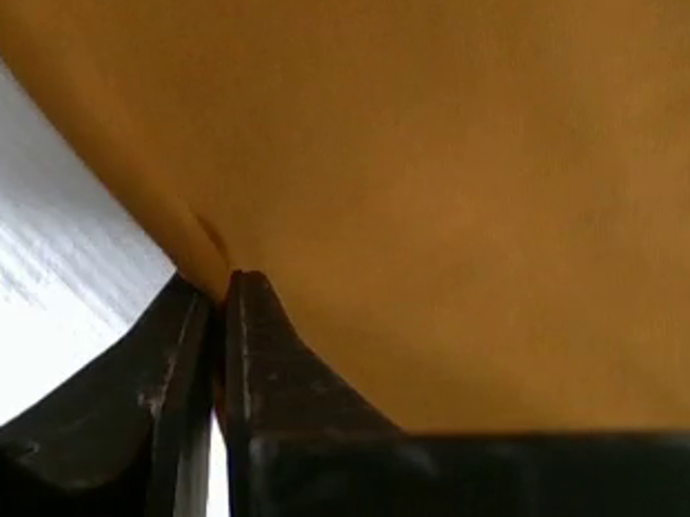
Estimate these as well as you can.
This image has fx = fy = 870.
Q: Depth estimate for the surface at <411, 325>, please. (in m) Round it.
A: About 0.17 m
Q: What's farther from the viewpoint: the surface at <458, 475> or the surface at <316, 311>?
A: The surface at <316, 311>
Q: Camera distance of the surface at <411, 407> in m? Round it.
A: About 0.18 m
Q: How far back from the lens is the surface at <134, 69> in m? Round it.
A: About 0.13 m
Q: In this image, is the surface at <555, 165> over 0.3 m away from the camera? Return a boolean.
A: False
Q: The surface at <515, 129> — depth in m? Round it.
A: About 0.16 m
Q: Estimate, in the real 3D scene, the distance from the surface at <515, 129> to the surface at <458, 475>. (in m) Round it.
A: About 0.13 m
